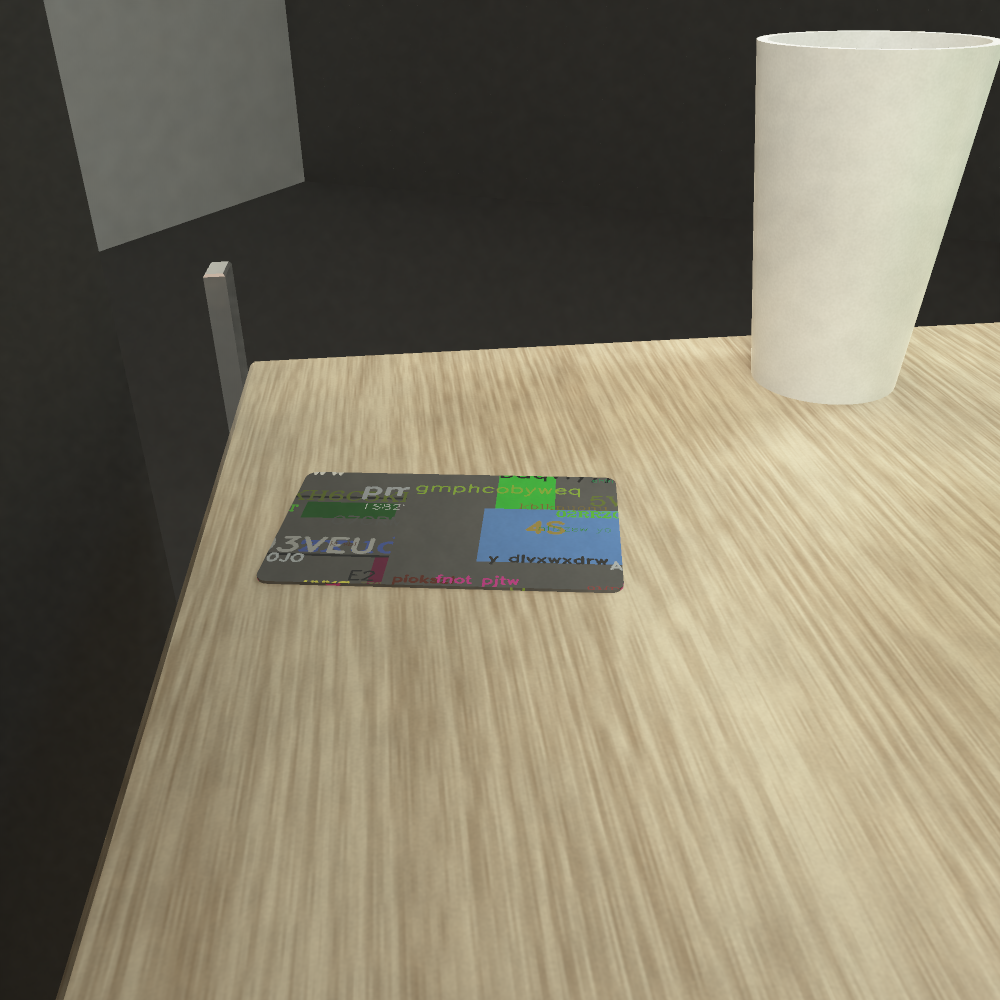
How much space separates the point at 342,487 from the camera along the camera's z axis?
0.26m

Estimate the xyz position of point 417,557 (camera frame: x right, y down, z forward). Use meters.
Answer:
(-0.020, 0.014, 0.232)

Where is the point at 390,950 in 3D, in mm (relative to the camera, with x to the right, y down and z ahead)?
(-16, 66, 142)

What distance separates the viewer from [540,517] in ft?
0.81

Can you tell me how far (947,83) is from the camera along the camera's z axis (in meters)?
0.25

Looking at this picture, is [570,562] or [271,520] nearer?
[570,562]

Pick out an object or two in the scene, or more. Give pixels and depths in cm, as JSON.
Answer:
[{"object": "card", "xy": [450, 533], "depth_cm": 24.2}]

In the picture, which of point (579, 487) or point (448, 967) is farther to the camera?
point (579, 487)

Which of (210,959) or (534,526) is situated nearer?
(210,959)

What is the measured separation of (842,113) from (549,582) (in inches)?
6.01

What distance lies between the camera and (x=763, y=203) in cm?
29.4

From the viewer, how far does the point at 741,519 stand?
0.25m

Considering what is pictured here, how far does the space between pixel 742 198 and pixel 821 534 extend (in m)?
3.51

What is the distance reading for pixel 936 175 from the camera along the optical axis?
10.59 inches

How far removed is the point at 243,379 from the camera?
168.3 cm

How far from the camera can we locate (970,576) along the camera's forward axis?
0.733ft

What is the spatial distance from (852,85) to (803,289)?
5.9 centimetres

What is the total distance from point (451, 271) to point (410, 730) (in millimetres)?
2920
